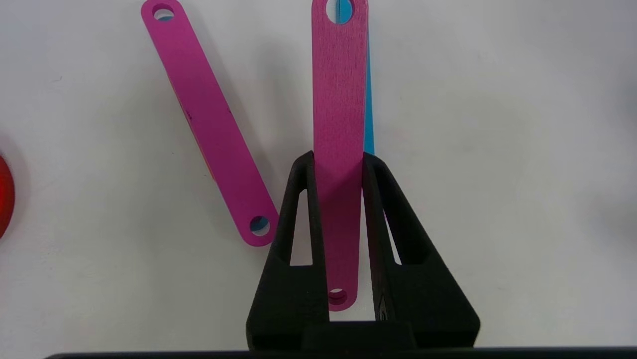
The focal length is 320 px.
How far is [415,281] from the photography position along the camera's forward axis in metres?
0.074

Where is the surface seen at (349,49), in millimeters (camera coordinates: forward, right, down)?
(100, 11, -40)

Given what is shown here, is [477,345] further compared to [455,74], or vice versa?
[455,74]

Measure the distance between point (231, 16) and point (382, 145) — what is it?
0.111 meters

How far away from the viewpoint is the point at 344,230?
12.2 centimetres

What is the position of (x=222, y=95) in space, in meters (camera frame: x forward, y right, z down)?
(0.155, -0.045, -0.039)

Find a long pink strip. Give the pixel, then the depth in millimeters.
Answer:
[340,100], 105 millimeters

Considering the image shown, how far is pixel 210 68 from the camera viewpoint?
15.7cm

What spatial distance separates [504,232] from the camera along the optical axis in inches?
7.69

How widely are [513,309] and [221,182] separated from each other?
0.180 metres

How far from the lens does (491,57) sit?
0.221 m

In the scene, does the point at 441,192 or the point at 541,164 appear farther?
the point at 541,164

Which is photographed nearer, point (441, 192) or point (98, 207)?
point (98, 207)

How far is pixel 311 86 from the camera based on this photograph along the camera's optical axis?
0.182 meters

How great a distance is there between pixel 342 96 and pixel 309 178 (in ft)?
0.095

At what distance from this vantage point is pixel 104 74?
0.154m

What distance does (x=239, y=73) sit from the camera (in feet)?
0.564

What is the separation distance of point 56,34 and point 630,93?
0.386 m
